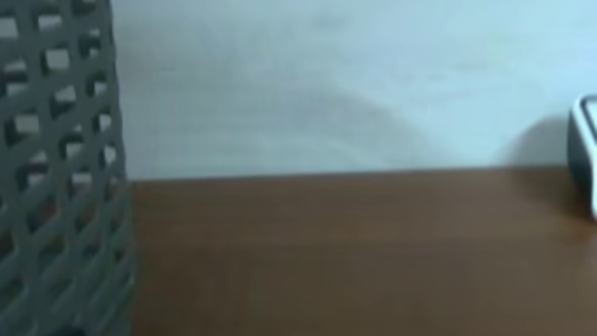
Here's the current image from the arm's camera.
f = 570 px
Camera-to-spot at pixel (333, 165) range? -> 0.660 meters
Camera-to-spot at pixel (266, 112) range? -> 0.648 meters
Camera-to-spot at pixel (594, 142) range? -> 0.495 meters
Camera-to-spot at pixel (459, 55) range? -> 0.588 meters
